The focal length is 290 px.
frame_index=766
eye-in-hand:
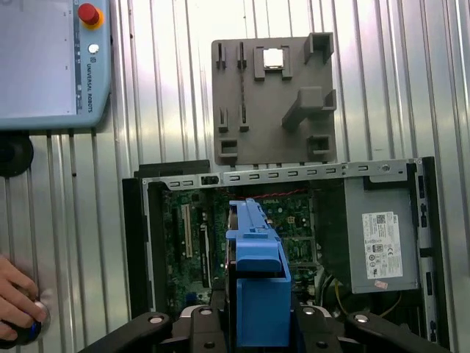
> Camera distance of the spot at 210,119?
about 51.0 centimeters
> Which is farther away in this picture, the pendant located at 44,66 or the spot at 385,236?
the pendant located at 44,66
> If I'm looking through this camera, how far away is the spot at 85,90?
about 47.6 centimeters
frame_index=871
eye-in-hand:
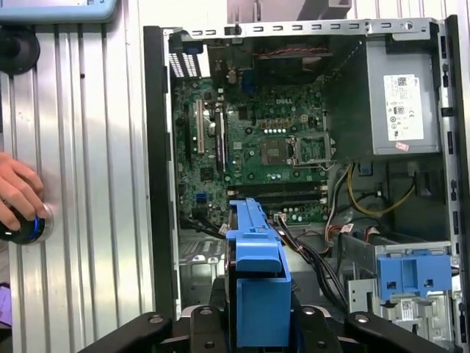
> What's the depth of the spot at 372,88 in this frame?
about 34.2 centimeters
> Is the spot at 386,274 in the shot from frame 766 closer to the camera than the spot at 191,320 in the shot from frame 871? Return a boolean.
false
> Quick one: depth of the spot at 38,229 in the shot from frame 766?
about 50.8 centimeters
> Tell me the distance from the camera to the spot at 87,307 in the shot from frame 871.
about 48.2 centimeters
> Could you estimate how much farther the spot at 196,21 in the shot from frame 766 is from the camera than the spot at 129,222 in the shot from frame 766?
about 18.7 centimeters
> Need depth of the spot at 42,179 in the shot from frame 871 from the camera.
about 48.8 centimeters
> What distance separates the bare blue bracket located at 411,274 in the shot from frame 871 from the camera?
about 32.9 centimeters
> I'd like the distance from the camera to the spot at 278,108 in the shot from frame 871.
about 48.0 centimeters
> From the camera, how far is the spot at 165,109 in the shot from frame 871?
about 32.3 centimeters
